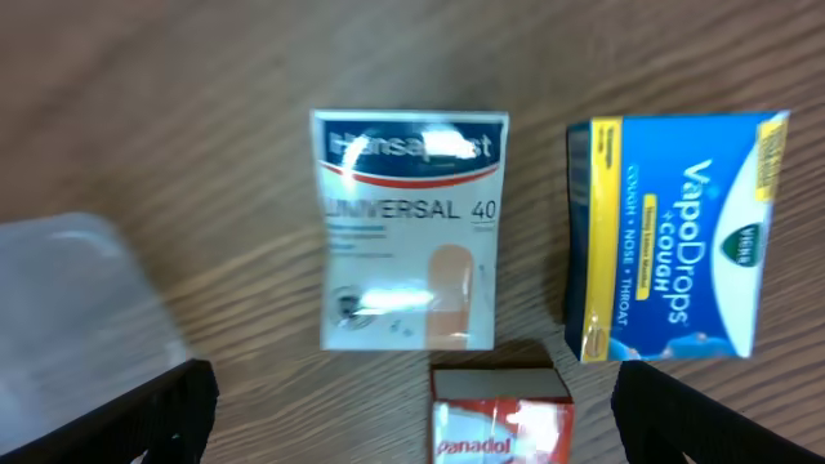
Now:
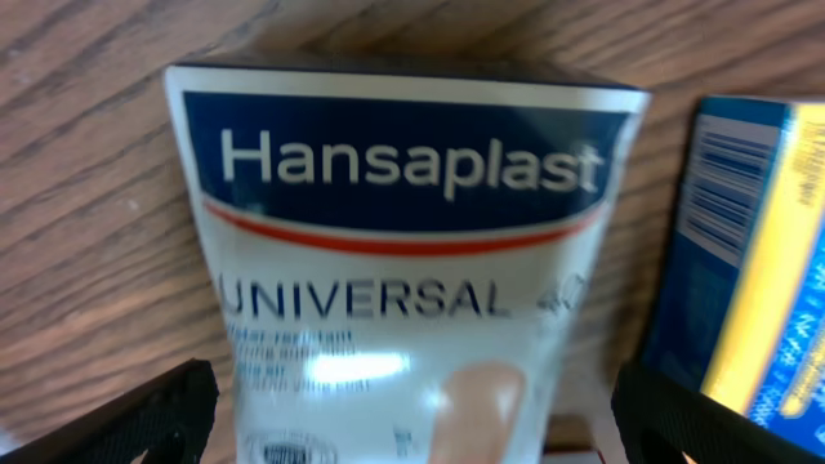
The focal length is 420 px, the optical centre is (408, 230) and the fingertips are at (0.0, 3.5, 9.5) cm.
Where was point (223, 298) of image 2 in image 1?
[327, 209]
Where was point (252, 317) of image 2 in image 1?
[339, 217]
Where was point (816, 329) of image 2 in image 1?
[640, 238]
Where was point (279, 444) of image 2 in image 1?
[346, 295]
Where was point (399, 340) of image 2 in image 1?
[407, 231]
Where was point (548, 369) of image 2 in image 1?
[486, 255]
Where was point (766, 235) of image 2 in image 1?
[595, 187]
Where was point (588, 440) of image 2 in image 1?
[548, 361]
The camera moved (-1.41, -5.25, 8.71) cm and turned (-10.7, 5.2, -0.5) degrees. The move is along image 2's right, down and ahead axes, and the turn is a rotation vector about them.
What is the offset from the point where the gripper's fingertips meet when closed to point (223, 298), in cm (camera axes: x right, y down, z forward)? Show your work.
Same point in image 1: (327, 209)
Lens distortion: small
Without the rotation = (327, 209) rotated by (10.7, -5.2, 0.5) degrees = (284, 126)
Parallax in y = 126 - 298 = -172 px
Pixels from centre = 126 - 230 = -104 px
Depth = (focal length · move down - pixels from centre · move ahead) / parallax = (420 · (-5.25) - (-104) · 8.71) / (-172) = (-2205 - (-905.84)) / (-172) = -1299.16 / (-172) = 7.6 cm
Right of the camera = (x - centre x) · depth / focal length = (223 - 408) · 7.6 / 420 = -3.3 cm
Down from the camera = (y - centre y) · depth / focal length = (298 - 230) · 7.6 / 420 = 1.2 cm
Offset = (right, down, depth) - fingertips = (-3.3, 1.2, 7.6) - (0.0, 3.5, 9.5) = (-3.3, -2.3, -1.9) cm
Between the fingers? no
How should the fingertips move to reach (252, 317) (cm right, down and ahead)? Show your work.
Same point in image 1: (339, 217)
Lens distortion: small
Without the rotation = (339, 217) rotated by (10.7, -5.2, 0.5) degrees = (297, 135)
Parallax in y = 135 - 317 = -182 px
Pixels from centre = 135 - 230 = -95 px
Depth = (focal length · move down - pixels from centre · move ahead) / parallax = (420 · (-5.25) - (-95) · 8.71) / (-182) = (-2205 - (-827.45)) / (-182) = -1377.55 / (-182) = 7.6 cm
Right of the camera = (x - centre x) · depth / focal length = (252 - 408) · 7.6 / 420 = -2.8 cm
Down from the camera = (y - centre y) · depth / focal length = (317 - 230) · 7.6 / 420 = 1.6 cm
Offset = (right, down, depth) - fingertips = (-2.8, 1.6, 7.6) - (0.0, 3.5, 9.5) = (-2.8, -1.9, -1.9) cm
Between the fingers? no
